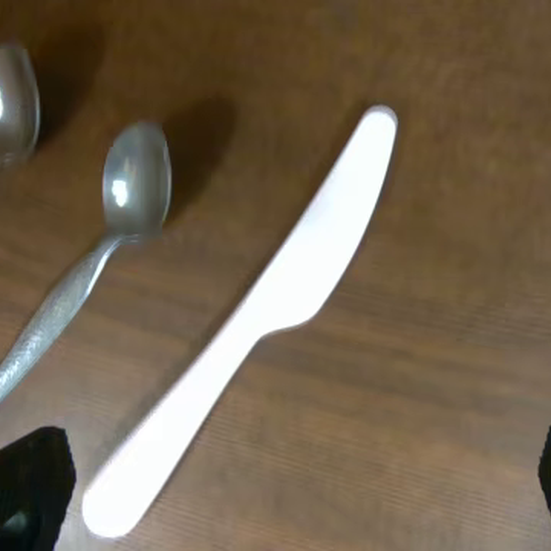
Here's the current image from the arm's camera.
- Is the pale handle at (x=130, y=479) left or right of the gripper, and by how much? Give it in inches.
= left 2.5
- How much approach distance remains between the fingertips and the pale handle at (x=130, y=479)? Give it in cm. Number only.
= 5.7
